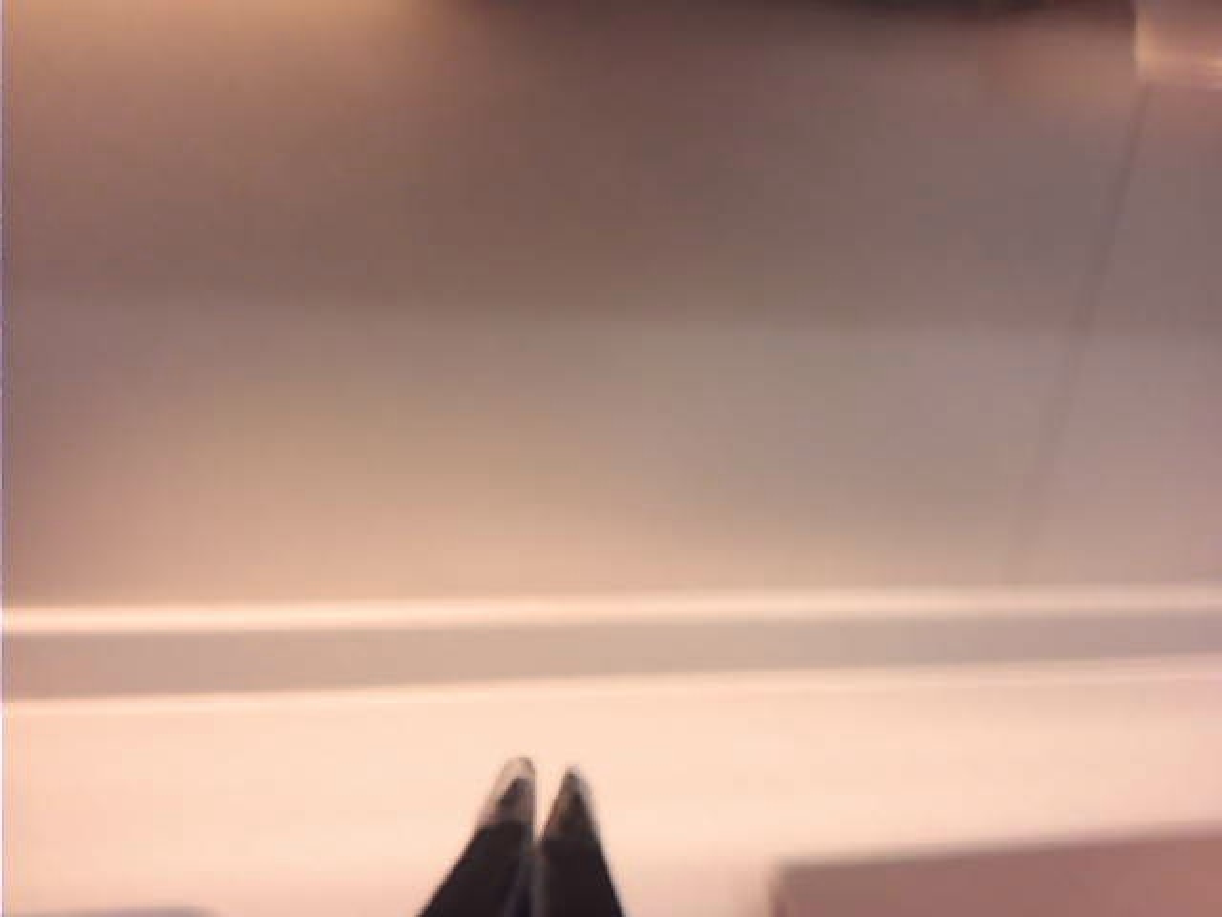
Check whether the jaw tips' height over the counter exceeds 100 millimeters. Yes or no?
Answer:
yes
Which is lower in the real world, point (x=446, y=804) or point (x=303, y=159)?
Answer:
point (x=446, y=804)
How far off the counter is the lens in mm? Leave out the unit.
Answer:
321
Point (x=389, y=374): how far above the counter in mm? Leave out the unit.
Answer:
199
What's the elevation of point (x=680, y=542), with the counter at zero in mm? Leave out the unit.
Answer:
95
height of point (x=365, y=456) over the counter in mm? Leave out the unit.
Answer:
152
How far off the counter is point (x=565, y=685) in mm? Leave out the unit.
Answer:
0
